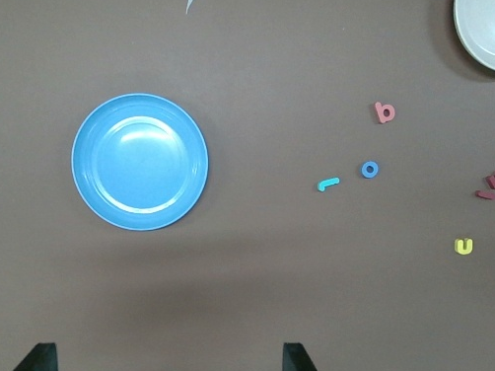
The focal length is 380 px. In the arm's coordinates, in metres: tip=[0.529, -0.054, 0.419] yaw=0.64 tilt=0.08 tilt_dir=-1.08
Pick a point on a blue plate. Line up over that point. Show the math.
Blue plate: pixel (138, 152)
Where the gripper would land: (191, 204)
Error right in the picture ≈ -0.078 m
Error up in the picture ≈ 0.077 m
Picture right, in the arm's axes = (cos(yaw), sin(yaw)) = (cos(0.64), sin(0.64)) = (0.802, 0.597)
Picture up, in the arm's axes = (-sin(yaw), cos(yaw)) = (-0.597, 0.802)
Move = error right × picture right + error up × picture up = -0.078 × (0.802, 0.597) + 0.077 × (-0.597, 0.802) = (-0.109, 0.015) m
Goal = tip + move = (0.529, -0.054) + (-0.109, 0.015) = (0.420, -0.039) m
Length of the move = √((-0.109)² + 0.015²) = 0.110 m
Lined up to begin with (within 0.02 m)? 0.110 ≥ 0.02, so no
